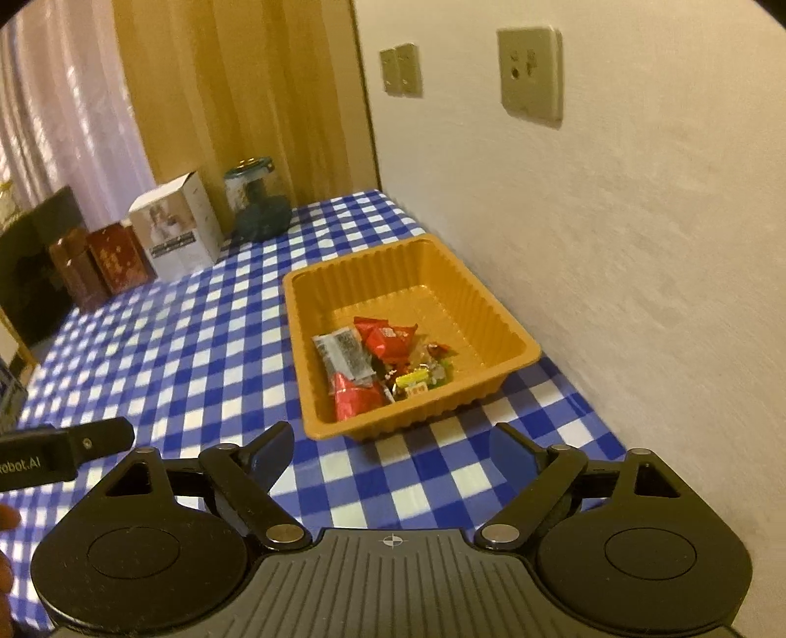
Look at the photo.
Can I get the width of the orange tray (cm)? Round it.
=> 21
how far the orange tray at column 407, row 282 from the white carton at column 173, row 220
Use cm. Round it.
=> 47
